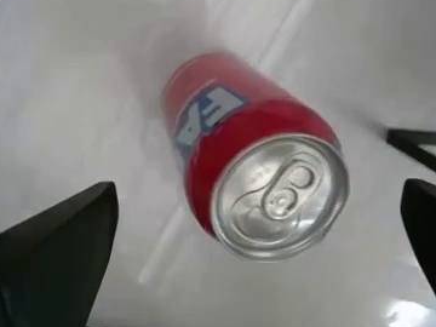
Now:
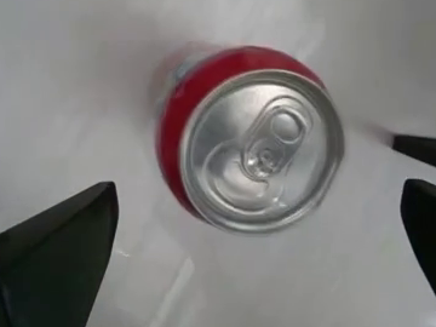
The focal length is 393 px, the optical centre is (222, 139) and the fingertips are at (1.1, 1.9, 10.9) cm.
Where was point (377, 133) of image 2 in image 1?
[372, 126]
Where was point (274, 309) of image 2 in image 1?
[268, 281]
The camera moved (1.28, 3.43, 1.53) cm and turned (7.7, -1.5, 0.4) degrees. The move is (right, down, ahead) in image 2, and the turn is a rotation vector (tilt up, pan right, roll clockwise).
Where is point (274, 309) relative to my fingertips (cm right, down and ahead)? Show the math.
In image 1: (268, 281)
Lens distortion: small
Without the rotation = (268, 281) rotated by (-7.7, 1.5, -0.4) degrees = (283, 344)
Shift in y = 344 − 309 = 35 px
Pixels from centre = 344 − 139 = 205 px
Depth = (focal length × move down − pixels from centre × move ahead) ÷ shift = (393 × 3.43 − 205 × 1.53) ÷ 35 = (1347.99 − 313.65) ÷ 35 = 1034.34 ÷ 35 = 29.6 cm
Right of the camera = (x − centre x) × depth ÷ focal length = (274 − 222) × 29.6 ÷ 393 = 3.9 cm
Down from the camera = (y − centre y) × depth ÷ focal length = (309 − 139) × 29.6 ÷ 393 = 12.8 cm
Offset = (right, down, depth) − fingertips = (3.9, 12.8, 29.6) − (1.1, 1.9, 10.9) = (2.8, 10.9, 18.7) cm
Would closing now pinch that exact spot? no
